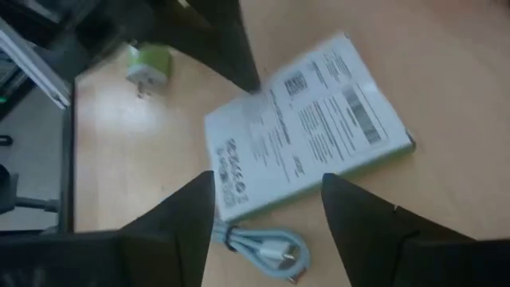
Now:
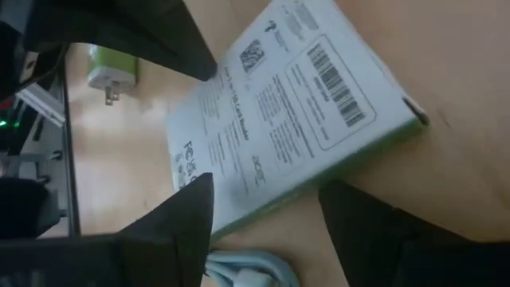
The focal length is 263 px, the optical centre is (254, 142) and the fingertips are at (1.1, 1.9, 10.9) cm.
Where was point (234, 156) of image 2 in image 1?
[277, 154]
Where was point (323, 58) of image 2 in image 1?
[354, 97]
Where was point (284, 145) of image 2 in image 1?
[320, 150]
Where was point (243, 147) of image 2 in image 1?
[285, 148]
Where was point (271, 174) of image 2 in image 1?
[309, 169]
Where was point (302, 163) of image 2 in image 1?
[334, 163]
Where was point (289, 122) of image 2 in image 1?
[325, 135]
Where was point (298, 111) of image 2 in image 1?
[333, 128]
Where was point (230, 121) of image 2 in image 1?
[274, 128]
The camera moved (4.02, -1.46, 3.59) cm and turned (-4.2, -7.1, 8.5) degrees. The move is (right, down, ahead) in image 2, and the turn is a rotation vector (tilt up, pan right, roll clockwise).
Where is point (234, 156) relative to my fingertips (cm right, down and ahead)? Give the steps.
In image 1: (277, 154)
Lens distortion: small
Without the rotation = (277, 154) rotated by (4.2, 7.1, -8.5) degrees = (310, 129)
Parallax in x = 310 - 234 = 76 px
Pixels from centre = 310 - 254 = 56 px
Depth = (focal length · move right - pixels from centre · move ahead) / parallax = (263 · 4.02 - 56 · 3.59) / 76 = (1057.26 - 201.04) / 76 = 856.22 / 76 = 11.3 cm
Right of the camera = (x - centre x) · depth / focal length = (234 - 254) · 11.3 / 263 = -0.9 cm
Down from the camera = (y - centre y) · depth / focal length = (156 - 142) · 11.3 / 263 = 0.6 cm
From the fingertips = (right, down, depth) - fingertips = (-0.9, 0.6, 11.3) - (1.1, 1.9, 10.9) = (-2.0, -1.3, 0.4) cm
Is that point where the fingertips would close? maybe
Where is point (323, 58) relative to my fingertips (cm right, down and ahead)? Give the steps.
In image 1: (354, 97)
Lens distortion: small
Without the rotation = (354, 97) rotated by (4.2, 7.1, -8.5) degrees = (385, 56)
Parallax in x = 385 - 323 = 62 px
Pixels from centre = 385 - 254 = 131 px
Depth = (focal length · move right - pixels from centre · move ahead) / parallax = (263 · 4.02 - 131 · 3.59) / 62 = (1057.26 - 470.29) / 62 = 586.97 / 62 = 9.5 cm
Right of the camera = (x - centre x) · depth / focal length = (323 - 254) · 9.5 / 263 = 2.5 cm
Down from the camera = (y - centre y) · depth / focal length = (58 - 142) · 9.5 / 263 = -3.0 cm
From the fingertips = (right, down, depth) - fingertips = (2.5, -3.0, 9.5) - (1.1, 1.9, 10.9) = (1.4, -4.9, -1.4) cm
Is that point where the fingertips would close? no
